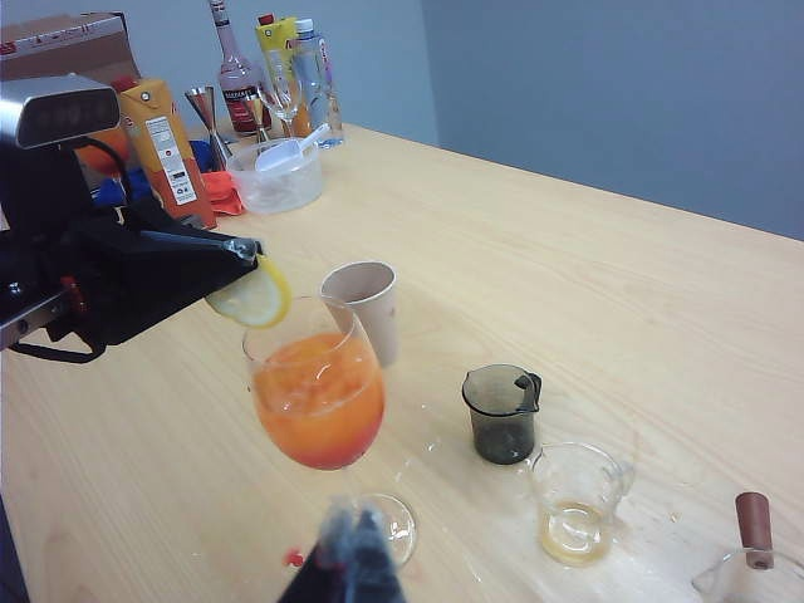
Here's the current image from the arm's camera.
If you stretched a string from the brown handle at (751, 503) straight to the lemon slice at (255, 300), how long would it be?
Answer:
32.6 cm.
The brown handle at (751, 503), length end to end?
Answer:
4.5 cm.
